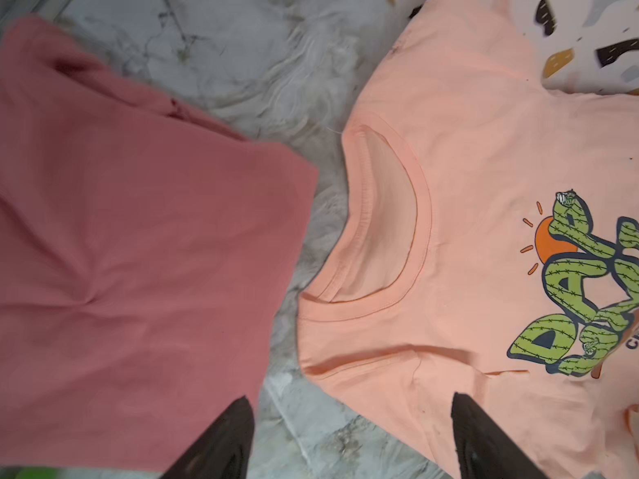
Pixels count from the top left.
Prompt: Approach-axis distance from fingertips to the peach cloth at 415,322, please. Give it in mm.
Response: 167 mm in the pointing direction.

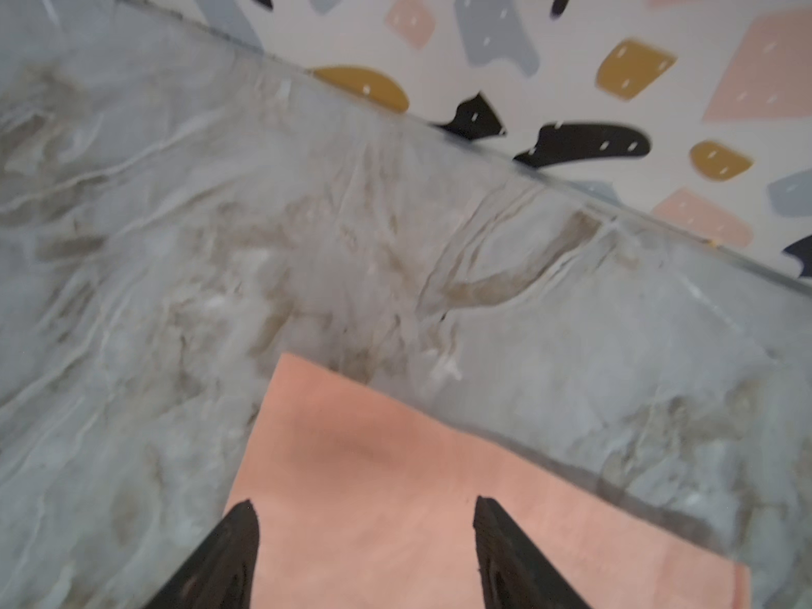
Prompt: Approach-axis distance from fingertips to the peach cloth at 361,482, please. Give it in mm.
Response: 27 mm in the pointing direction.

